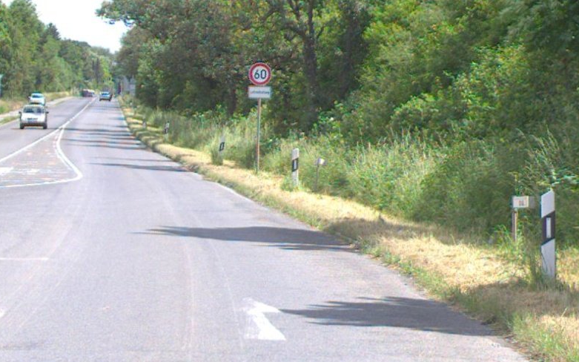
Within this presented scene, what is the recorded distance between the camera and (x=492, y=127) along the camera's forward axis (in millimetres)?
46852

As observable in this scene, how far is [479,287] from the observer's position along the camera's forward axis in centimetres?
2357

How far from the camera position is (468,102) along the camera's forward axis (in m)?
51.2

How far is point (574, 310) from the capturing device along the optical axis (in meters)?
19.6

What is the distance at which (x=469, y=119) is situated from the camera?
50.8 meters

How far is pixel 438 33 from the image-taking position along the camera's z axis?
65.5 m

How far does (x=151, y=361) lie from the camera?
52.4ft

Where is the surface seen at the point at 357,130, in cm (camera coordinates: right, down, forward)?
(178, -129, 6589)

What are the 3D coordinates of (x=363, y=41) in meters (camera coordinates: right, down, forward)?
(2.31, -4.32, 79.15)

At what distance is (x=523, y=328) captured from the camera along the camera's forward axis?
19800 mm

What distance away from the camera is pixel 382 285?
83.4ft
